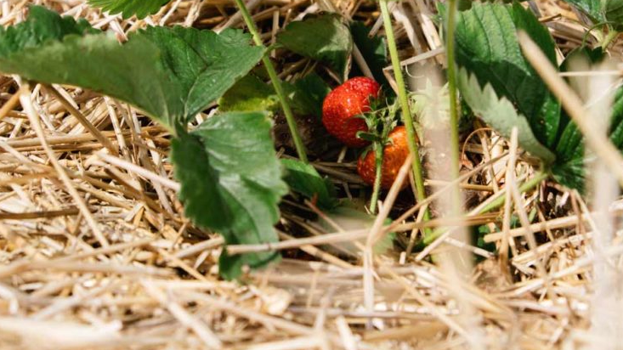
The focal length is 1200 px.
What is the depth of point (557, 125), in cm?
45.7
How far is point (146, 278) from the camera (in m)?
0.439
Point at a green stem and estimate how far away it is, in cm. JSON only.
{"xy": [404, 106], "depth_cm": 47.9}
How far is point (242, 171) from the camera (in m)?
0.443
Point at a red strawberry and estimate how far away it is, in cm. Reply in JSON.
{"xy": [348, 110], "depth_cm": 50.5}
